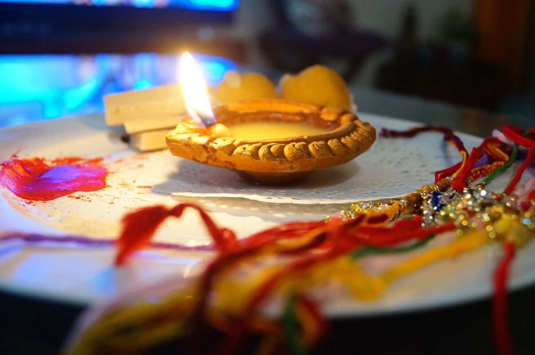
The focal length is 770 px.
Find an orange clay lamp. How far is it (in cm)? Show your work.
Location: (264, 133)
Edge pixels: (180, 122), (368, 147)
Span in the image = √((368 - 180)² + (147 - 122)²) = 190 px
Real span ≈ 7.0 cm
Depth = focal length × real span / span in the image = 770 × 7.0 / 190 = 28.4 cm
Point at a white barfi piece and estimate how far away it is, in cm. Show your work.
Location: (143, 104)
Edge pixels: (105, 111), (182, 98)
Span in the image = √((182 - 105)² + (111 - 98)²) = 78 px
Real span ≈ 3.4 cm
Depth = focal length × real span / span in the image = 770 × 3.4 / 78 = 33.6 cm
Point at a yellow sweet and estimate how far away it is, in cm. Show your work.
Location: (316, 88)
Edge pixels: (280, 81), (350, 93)
Span in the image = √((350 - 280)² + (93 - 81)²) = 71 px
Real span ≈ 3.2 cm
Depth = focal length × real span / span in the image = 770 × 3.2 / 71 = 34.7 cm
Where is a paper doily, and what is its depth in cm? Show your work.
Location: (339, 180)
Edge pixels: (155, 191), (479, 140)
Span in the image = √((479 - 155)² + (191 - 140)²) = 328 px
Real span ≈ 12.4 cm
Depth = focal length × real span / span in the image = 770 × 12.4 / 328 = 29.1 cm
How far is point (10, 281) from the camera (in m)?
0.199
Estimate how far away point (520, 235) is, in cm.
21.1
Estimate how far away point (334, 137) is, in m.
0.279
